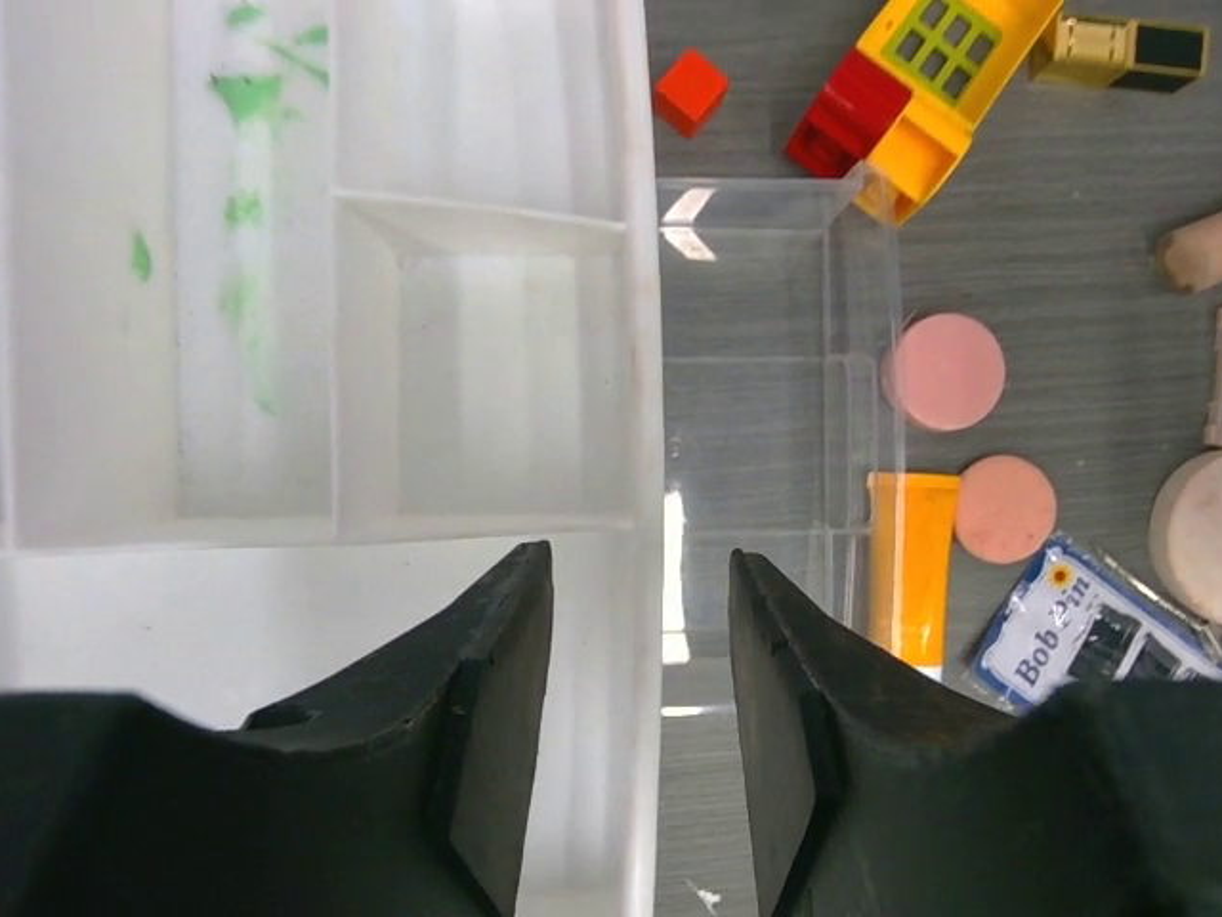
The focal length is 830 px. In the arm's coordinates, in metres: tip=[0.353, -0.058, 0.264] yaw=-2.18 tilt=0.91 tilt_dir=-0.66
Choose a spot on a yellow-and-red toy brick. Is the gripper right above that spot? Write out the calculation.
Yellow-and-red toy brick: pixel (928, 96)
Where the gripper would land: (632, 552)
Gap right in the image ≈ 0.133 m
Gap up in the image ≈ 0.182 m
Image right, in the arm's axes = (cos(yaw), sin(yaw)) = (cos(-2.18), sin(-2.18)) = (-0.572, -0.820)
Image up, in the arm's axes = (-sin(yaw), cos(yaw)) = (0.820, -0.572)
Move = gap right * image right + gap up * image up = 0.133 * (-0.572, -0.820) + 0.182 * (0.820, -0.572) = (0.073, -0.213) m
Target = tip + move = (0.353, -0.058) + (0.073, -0.213) = (0.426, -0.271) m
Distance to move = sqrt(0.073^2 + (-0.213)^2) = 0.225 m
Lined up (within 0.02 m)? 0.225 >= 0.02, so no
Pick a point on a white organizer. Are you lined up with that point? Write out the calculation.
White organizer: pixel (463, 335)
Where the gripper would land: (632, 552)
Gap right in the image ≈ -0.039 m
Gap up in the image ≈ 0.049 m
Image right, in the arm's axes = (cos(yaw), sin(yaw)) = (cos(-2.18), sin(-2.18)) = (-0.572, -0.820)
Image up, in the arm's axes = (-sin(yaw), cos(yaw)) = (0.820, -0.572)
Move = gap right * image right + gap up * image up = -0.039 * (-0.572, -0.820) + 0.049 * (0.820, -0.572) = (0.062, 0.004) m
Target = tip + move = (0.353, -0.058) + (0.062, 0.004) = (0.415, -0.054) m
Distance to move = sqrt(0.062^2 + 0.004^2) = 0.062 m
Lined up (within 0.02 m)? 0.062 >= 0.02, so no
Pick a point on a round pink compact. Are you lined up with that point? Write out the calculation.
Round pink compact: pixel (946, 362)
Where the gripper would land: (632, 552)
Gap right in the image ≈ 0.155 m
Gap up in the image ≈ 0.074 m
Image right, in the arm's axes = (cos(yaw), sin(yaw)) = (cos(-2.18), sin(-2.18)) = (-0.572, -0.820)
Image up, in the arm's axes = (-sin(yaw), cos(yaw)) = (0.820, -0.572)
Move = gap right * image right + gap up * image up = 0.155 * (-0.572, -0.820) + 0.074 * (0.820, -0.572) = (-0.028, -0.169) m
Target = tip + move = (0.353, -0.058) + (-0.028, -0.169) = (0.325, -0.227) m
Distance to move = sqrt((-0.028)^2 + (-0.169)^2) = 0.171 m
Lined up (within 0.02 m)? 0.171 >= 0.02, so no
